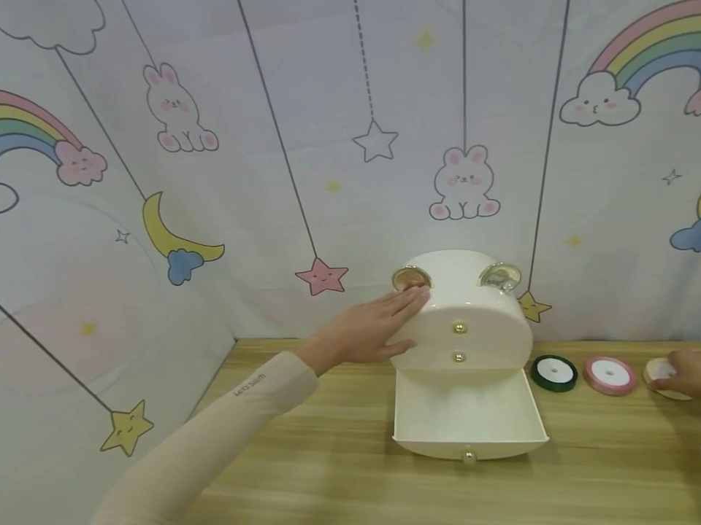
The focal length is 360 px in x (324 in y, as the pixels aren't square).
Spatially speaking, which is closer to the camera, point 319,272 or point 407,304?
point 407,304

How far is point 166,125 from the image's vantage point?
1.932 ft

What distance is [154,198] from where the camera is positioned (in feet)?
2.221

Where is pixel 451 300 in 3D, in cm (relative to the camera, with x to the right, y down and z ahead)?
(17.9, 7.4, 62.1)

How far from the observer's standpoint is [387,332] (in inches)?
19.35

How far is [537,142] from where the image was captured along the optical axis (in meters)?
0.499

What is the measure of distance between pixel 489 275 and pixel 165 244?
0.579 meters

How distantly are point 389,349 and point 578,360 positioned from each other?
1.333 feet

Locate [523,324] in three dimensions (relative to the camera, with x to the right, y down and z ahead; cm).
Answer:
(26.6, 10.7, 53.2)

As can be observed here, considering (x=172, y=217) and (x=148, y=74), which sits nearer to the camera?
(x=148, y=74)

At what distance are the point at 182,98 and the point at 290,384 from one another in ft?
1.577

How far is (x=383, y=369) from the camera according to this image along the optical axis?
67.7 cm

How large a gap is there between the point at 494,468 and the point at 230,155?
2.224 feet

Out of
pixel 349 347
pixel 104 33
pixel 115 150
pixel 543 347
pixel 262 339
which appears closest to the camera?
pixel 349 347

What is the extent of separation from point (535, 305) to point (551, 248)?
0.475 feet

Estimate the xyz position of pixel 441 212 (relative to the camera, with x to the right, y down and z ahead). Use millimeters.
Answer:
(157, -95, 607)

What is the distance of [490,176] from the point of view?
21.96 inches

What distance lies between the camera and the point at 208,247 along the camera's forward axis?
28.75 inches

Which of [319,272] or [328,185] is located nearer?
[328,185]

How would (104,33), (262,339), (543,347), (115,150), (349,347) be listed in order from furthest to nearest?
1. (262,339)
2. (543,347)
3. (115,150)
4. (104,33)
5. (349,347)

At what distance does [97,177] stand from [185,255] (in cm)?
21.6

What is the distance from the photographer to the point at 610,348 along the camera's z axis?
658mm

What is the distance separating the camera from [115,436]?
22.10 inches
